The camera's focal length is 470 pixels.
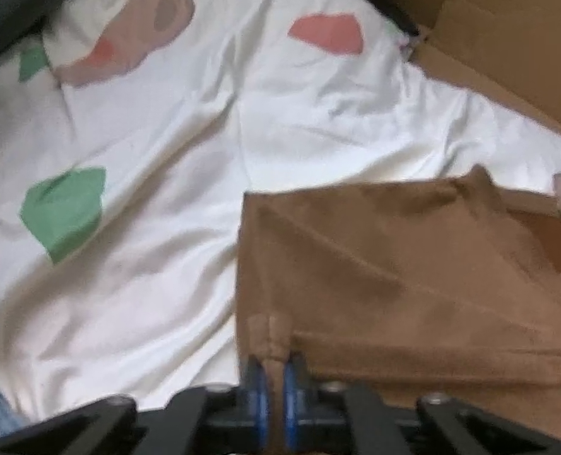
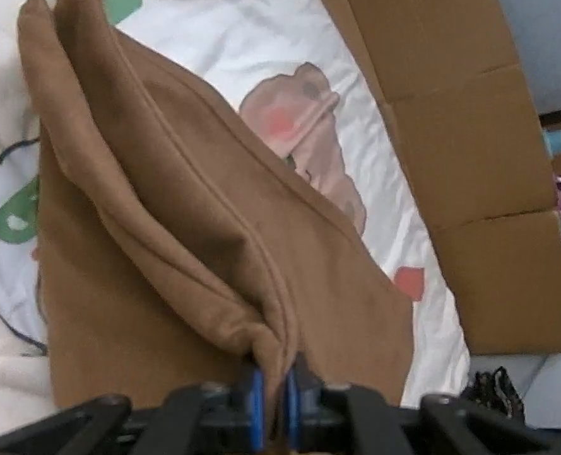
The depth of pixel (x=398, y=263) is 0.57 m.
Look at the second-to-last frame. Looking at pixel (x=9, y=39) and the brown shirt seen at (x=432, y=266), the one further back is pixel (x=9, y=39).
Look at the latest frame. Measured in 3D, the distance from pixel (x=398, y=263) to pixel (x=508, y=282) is 0.20 m.
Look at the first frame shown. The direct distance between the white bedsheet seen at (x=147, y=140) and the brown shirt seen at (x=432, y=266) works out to 0.19 m.
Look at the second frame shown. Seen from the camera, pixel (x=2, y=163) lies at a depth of 0.24 m.
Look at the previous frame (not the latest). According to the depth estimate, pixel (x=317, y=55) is 0.37 m from the camera.
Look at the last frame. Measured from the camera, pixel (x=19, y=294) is 0.23 m away.
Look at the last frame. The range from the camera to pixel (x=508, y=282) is 0.63 m.
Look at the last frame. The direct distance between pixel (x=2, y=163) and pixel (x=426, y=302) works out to 0.55 m.
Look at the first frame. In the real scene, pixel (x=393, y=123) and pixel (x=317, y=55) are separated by 0.08 m, point to point.
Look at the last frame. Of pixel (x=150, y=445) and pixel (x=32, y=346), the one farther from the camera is pixel (x=32, y=346).
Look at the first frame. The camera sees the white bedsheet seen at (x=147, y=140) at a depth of 0.28 m.
